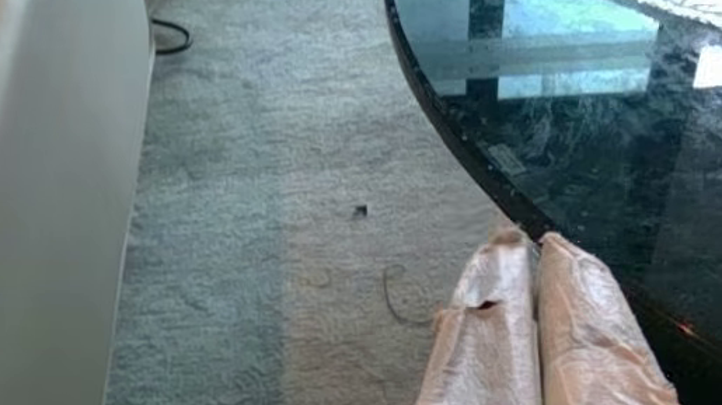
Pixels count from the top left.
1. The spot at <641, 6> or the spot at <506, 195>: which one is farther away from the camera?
the spot at <641, 6>
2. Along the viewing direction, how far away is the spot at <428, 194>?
112.4 cm
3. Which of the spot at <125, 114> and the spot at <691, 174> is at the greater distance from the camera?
the spot at <125, 114>
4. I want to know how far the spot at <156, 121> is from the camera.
126.7 cm
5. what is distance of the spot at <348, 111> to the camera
125.9 cm
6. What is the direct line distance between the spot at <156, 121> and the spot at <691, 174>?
92.2 cm
